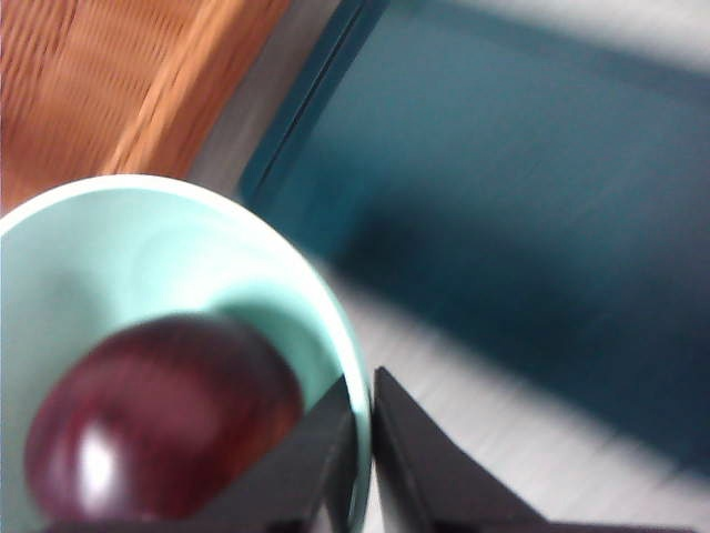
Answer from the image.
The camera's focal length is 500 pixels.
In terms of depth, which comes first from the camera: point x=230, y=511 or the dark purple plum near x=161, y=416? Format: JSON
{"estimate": "point x=230, y=511"}
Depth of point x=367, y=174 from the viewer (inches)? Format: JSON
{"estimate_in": 10.0}
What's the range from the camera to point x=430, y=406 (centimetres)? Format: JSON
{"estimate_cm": 22.5}
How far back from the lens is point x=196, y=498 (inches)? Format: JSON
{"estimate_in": 4.1}
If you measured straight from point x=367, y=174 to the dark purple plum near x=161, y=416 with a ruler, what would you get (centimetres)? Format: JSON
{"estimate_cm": 17.4}
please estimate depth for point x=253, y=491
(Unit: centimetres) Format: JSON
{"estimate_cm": 7.3}
